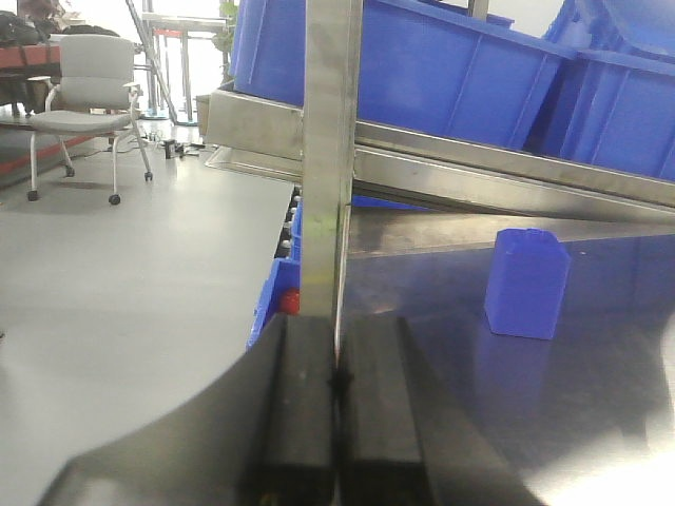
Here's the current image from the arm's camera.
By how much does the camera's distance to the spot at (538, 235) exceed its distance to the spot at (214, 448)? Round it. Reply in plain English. It's 32 cm deeper.
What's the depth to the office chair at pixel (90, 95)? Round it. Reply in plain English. About 303 cm.
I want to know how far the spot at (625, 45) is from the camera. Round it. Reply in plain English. Roughly 67 cm.
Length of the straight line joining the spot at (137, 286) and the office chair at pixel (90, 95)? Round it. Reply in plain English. Roughly 155 cm in a straight line.
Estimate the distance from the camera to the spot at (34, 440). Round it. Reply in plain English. About 128 cm from the camera.
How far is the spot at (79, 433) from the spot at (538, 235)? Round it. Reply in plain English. About 131 cm, straight-line.
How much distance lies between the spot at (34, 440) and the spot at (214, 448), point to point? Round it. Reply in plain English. Looks like 149 cm.
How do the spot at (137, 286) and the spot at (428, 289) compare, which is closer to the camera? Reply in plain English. Closer: the spot at (428, 289)
